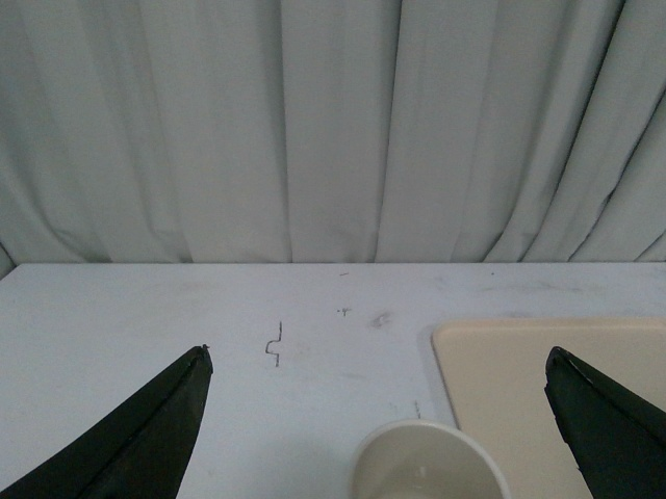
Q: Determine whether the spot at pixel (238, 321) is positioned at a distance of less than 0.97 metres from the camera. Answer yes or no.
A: Yes
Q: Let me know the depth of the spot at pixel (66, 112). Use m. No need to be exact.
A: 0.45
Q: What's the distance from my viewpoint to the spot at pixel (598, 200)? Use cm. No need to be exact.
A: 53
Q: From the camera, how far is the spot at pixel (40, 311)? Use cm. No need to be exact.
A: 51
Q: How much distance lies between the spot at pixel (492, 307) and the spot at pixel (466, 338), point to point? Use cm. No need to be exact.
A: 8
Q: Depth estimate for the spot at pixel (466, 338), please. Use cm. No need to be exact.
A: 47
